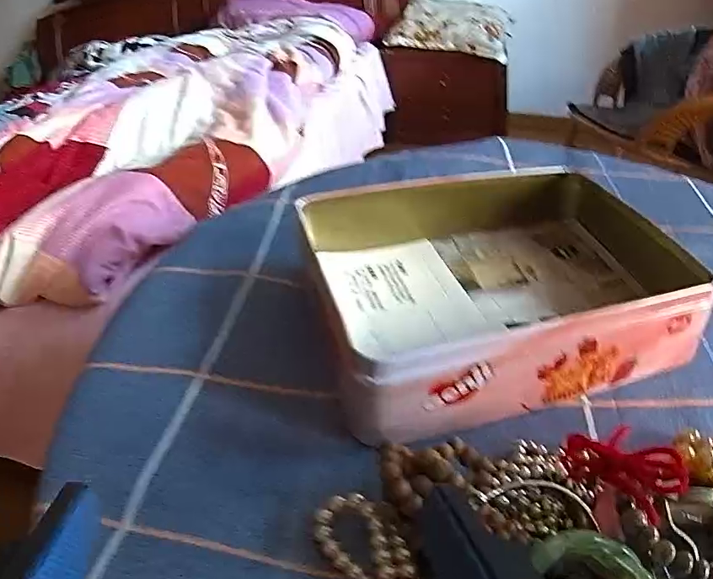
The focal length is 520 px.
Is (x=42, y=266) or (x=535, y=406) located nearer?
(x=535, y=406)

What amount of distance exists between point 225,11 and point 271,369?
2.194 m

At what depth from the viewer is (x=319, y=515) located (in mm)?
170

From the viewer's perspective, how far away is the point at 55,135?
2.611 feet

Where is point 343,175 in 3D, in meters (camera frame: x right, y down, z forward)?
(-0.009, -0.091, 0.410)

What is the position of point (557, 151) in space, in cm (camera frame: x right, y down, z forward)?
(19.2, -13.1, 45.3)

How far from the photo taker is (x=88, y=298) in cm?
54.2

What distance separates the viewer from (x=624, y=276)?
0.295 meters

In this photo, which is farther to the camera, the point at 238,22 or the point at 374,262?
the point at 238,22

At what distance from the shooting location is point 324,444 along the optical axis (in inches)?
7.95

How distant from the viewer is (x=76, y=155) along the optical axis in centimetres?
76.7

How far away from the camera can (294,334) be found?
26.0 centimetres

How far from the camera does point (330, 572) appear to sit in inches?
6.01

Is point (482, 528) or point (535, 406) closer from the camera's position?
point (482, 528)

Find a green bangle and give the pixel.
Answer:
(603,560)

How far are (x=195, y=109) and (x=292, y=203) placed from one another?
0.598 meters

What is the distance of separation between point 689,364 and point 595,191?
0.129 m

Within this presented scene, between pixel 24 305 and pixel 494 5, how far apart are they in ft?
7.713

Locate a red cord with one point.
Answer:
(629, 468)
